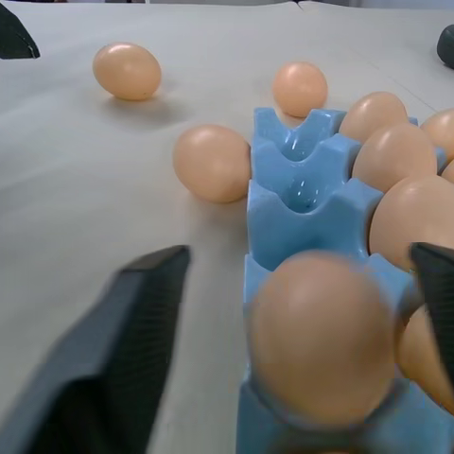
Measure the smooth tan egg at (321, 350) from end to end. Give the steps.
Actual span ≈ 4.5 cm
Opposite edges: (317, 251), (324, 425)
Span in pixels = √((324 − 317)² + (425 − 251)²) = 174 px
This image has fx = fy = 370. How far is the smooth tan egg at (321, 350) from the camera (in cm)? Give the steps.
Distance = focal length × actual span ÷ span in pixels = 370 × 4.5 ÷ 174 = 9.6 cm
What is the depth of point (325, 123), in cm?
23.1
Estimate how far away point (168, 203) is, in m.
0.205
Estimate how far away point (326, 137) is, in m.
0.226
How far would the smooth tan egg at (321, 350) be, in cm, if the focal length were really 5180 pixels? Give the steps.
Distance = focal length × actual span ÷ span in pixels = 5180 × 4.5 ÷ 174 = 134.0 cm
